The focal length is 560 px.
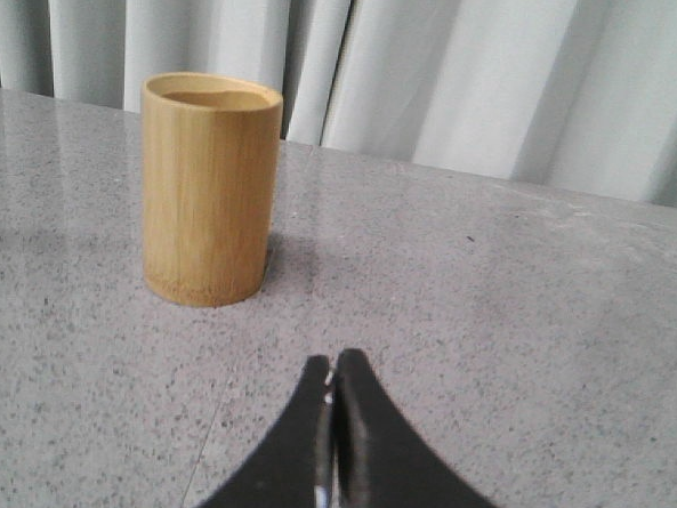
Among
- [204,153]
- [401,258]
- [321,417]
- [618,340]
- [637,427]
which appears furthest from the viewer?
[401,258]

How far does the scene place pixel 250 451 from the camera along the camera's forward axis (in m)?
0.26

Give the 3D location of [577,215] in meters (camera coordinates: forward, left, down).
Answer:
(0.610, -0.256, -0.042)

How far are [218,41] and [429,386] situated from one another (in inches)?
19.45

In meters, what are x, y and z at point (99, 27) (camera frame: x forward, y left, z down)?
(0.658, 0.281, -0.266)

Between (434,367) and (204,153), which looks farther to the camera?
(434,367)

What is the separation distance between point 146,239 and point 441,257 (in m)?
0.24

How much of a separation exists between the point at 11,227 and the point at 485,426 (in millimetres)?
343

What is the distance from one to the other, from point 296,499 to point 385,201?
502 mm

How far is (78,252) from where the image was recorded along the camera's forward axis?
15.18 inches

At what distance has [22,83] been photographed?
0.68 metres

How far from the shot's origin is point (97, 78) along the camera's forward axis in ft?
2.25

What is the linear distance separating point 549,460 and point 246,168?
0.728 ft

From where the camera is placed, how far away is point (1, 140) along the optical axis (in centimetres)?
53.3

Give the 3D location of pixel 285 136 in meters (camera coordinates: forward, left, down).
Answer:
(0.688, 0.065, -0.145)

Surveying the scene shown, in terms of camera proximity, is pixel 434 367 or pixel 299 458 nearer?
pixel 299 458

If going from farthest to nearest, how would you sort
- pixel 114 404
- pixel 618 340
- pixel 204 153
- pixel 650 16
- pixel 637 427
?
1. pixel 650 16
2. pixel 618 340
3. pixel 637 427
4. pixel 204 153
5. pixel 114 404

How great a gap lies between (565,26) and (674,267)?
0.27 meters

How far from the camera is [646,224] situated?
0.62 m

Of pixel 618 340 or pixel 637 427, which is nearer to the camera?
pixel 637 427

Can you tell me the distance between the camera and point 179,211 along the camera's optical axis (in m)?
0.32

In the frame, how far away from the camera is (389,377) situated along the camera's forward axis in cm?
32.5

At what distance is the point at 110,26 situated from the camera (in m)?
0.66
